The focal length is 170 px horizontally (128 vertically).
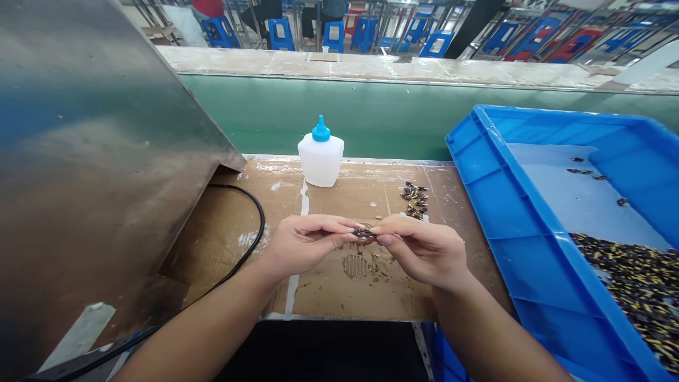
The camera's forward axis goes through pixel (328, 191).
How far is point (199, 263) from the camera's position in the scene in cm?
30.0

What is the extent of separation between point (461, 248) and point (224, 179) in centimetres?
46.4

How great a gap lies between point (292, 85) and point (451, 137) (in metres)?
0.66

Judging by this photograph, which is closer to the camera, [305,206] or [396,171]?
[305,206]

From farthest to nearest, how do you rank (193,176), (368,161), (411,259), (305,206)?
(368,161) > (305,206) > (193,176) > (411,259)

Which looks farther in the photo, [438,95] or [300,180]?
[438,95]

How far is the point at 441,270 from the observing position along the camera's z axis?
17.6cm

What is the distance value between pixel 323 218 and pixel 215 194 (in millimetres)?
301

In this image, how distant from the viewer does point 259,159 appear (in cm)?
44.1

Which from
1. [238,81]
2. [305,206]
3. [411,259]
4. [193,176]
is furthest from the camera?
[238,81]

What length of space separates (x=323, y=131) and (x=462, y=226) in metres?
0.38

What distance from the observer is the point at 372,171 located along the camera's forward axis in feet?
1.40

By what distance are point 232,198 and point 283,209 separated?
0.12 meters

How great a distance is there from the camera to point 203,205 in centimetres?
35.7

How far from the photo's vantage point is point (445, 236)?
0.571 feet

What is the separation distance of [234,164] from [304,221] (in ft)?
0.95

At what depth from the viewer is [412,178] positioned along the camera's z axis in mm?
418

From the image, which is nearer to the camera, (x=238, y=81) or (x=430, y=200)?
(x=430, y=200)

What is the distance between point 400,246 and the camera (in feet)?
0.61

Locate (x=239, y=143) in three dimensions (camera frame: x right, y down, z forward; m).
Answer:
(-0.267, -0.193, 0.498)

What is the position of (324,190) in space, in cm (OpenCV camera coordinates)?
(-1.0, -0.5, 38.8)

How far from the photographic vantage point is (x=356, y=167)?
432 mm

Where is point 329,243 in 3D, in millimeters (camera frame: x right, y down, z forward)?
(1, 83, 203)
